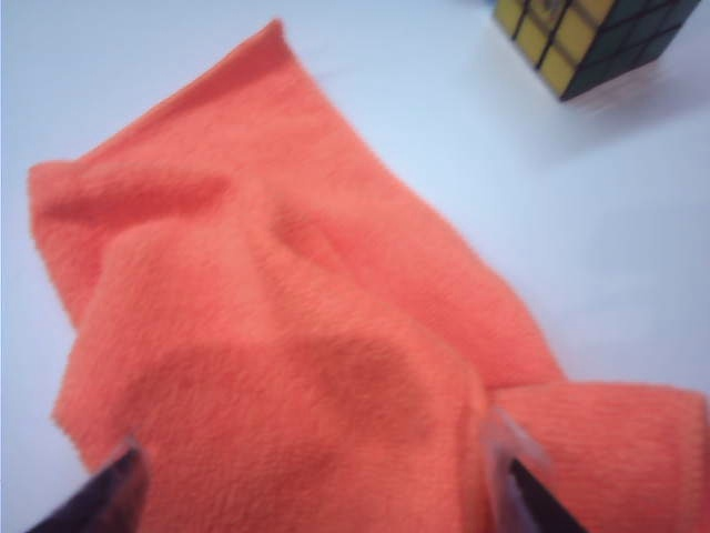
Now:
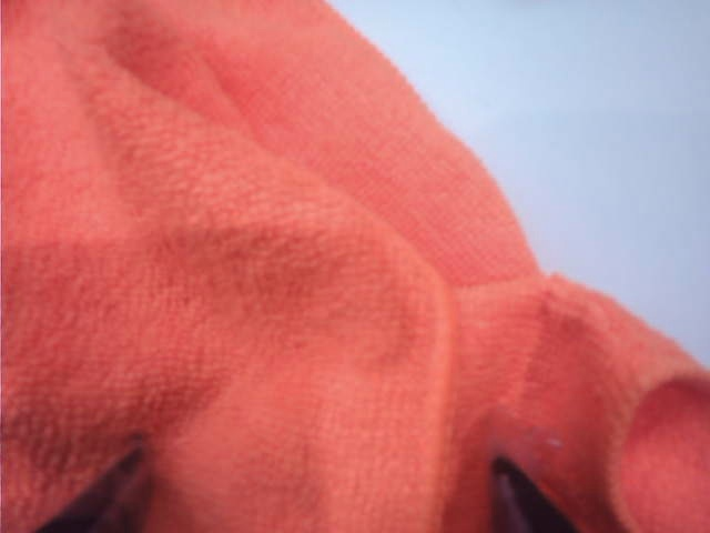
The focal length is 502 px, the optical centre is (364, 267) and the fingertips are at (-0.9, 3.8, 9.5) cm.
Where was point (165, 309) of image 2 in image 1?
[294, 393]
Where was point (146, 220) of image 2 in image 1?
[286, 332]
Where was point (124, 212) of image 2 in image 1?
[273, 328]
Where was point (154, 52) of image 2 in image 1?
[297, 231]
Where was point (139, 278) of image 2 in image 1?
[279, 371]
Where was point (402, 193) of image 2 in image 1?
[455, 312]
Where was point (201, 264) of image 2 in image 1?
[318, 360]
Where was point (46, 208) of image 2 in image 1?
[223, 327]
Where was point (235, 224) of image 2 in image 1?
[339, 332]
